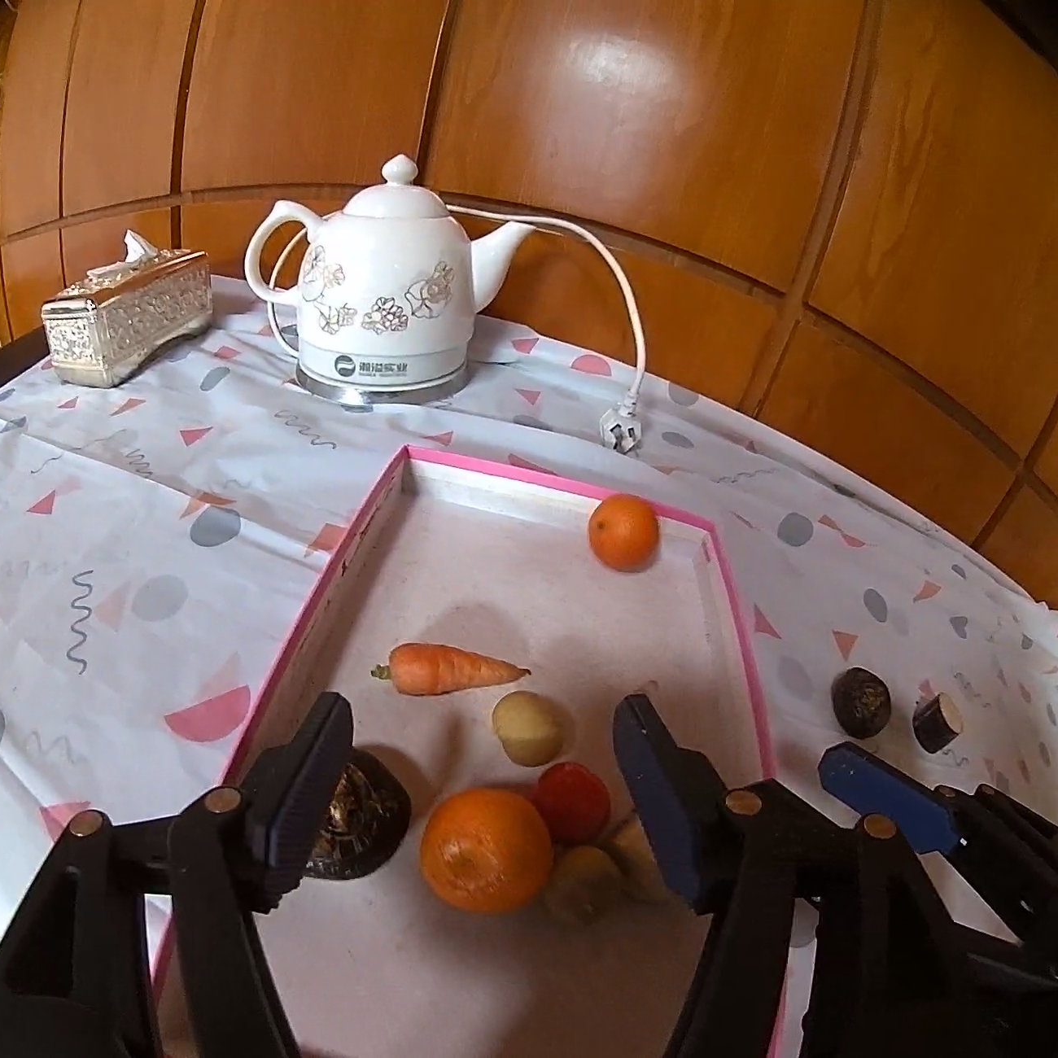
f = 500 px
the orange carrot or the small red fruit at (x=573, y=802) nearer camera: small red fruit
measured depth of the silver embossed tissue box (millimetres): 339
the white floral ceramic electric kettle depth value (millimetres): 304
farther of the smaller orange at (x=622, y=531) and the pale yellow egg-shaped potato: smaller orange
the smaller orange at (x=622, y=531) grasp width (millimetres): 39
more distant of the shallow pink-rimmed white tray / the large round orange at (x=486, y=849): shallow pink-rimmed white tray
